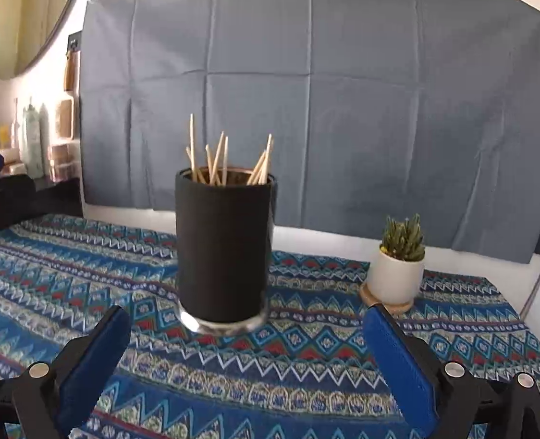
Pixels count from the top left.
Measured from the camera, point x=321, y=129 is 53 centimeters away.
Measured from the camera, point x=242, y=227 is 28 centimeters away.
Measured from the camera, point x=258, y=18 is 49 centimeters away.
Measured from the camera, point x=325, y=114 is 52 centimeters away.
